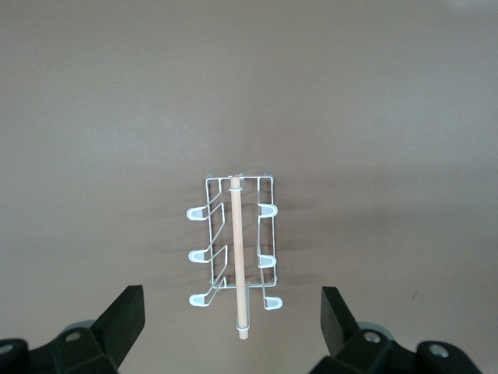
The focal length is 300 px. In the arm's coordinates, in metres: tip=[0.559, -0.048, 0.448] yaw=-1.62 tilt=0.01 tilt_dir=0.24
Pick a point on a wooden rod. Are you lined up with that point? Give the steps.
Wooden rod: at (234, 181)
Where the gripper would land: (247, 203)
Offset right in the image ~ -0.014 m
Offset up in the image ~ 0.054 m
Image right, in the arm's axes = (cos(yaw), sin(yaw)) = (cos(-1.62), sin(-1.62)) = (-0.049, -0.999)
Image up, in the arm's axes = (-sin(yaw), cos(yaw)) = (0.999, -0.049)
Move = offset right * image right + offset up * image up = -0.014 * (-0.049, -0.999) + 0.054 * (0.999, -0.049) = (0.055, 0.011) m
Target = tip + move = (0.559, -0.048) + (0.055, 0.011) = (0.614, -0.037) m
Length of the move = sqrt(0.055**2 + 0.011**2) = 0.056 m
Lined up (within 0.02 m)? 0.056 >= 0.02, so no
